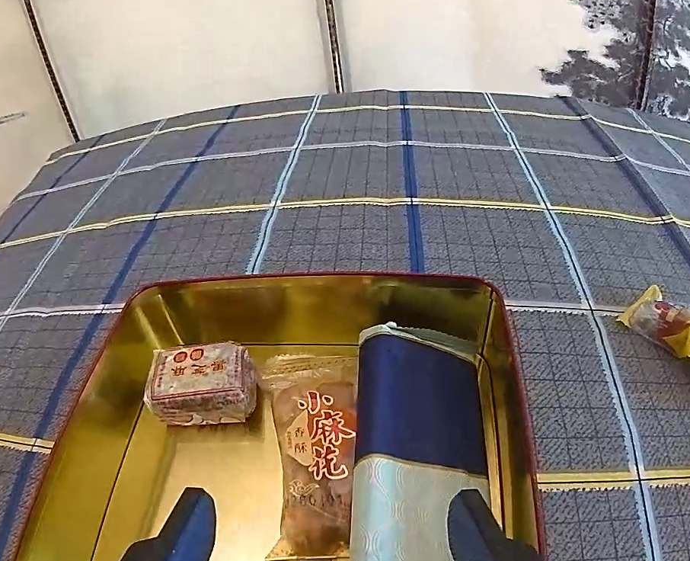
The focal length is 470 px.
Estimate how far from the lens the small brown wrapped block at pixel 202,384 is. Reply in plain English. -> The z-distance from the camera to the small brown wrapped block at pixel 202,384 is 7.9 inches.
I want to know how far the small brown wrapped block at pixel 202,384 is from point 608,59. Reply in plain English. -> Taking depth into account, the small brown wrapped block at pixel 202,384 and point 608,59 are 29.9 inches apart.
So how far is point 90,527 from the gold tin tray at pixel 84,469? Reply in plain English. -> The direct distance between point 90,527 and the gold tin tray at pixel 84,469 works out to 1.1 inches.
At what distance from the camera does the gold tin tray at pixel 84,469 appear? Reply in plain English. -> The gold tin tray at pixel 84,469 has a depth from the camera of 6.6 inches.
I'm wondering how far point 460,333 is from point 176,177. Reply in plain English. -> In the real scene, point 176,177 and point 460,333 are separated by 13.1 inches, point to point.
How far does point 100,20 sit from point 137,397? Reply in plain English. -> Point 100,20 lies at a distance from point 137,397 of about 28.2 inches.
